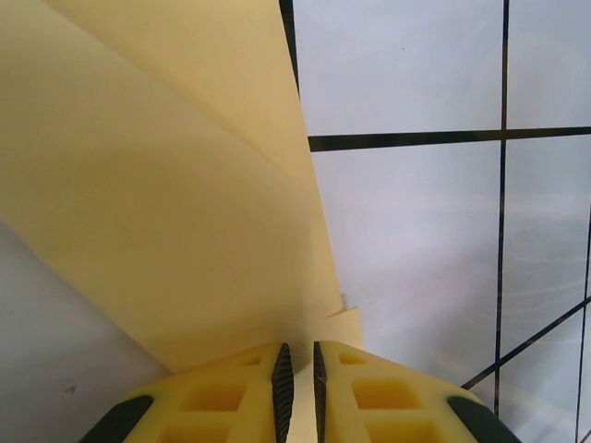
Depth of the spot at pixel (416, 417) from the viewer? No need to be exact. About 58mm.
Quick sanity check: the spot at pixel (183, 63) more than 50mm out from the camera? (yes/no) Yes.
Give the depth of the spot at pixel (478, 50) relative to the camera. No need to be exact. About 129mm.
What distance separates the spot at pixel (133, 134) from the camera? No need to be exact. About 68mm.
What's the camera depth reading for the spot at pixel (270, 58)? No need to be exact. About 83mm.
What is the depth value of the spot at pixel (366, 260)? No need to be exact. About 108mm.
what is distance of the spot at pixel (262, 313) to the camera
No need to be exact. About 89mm.
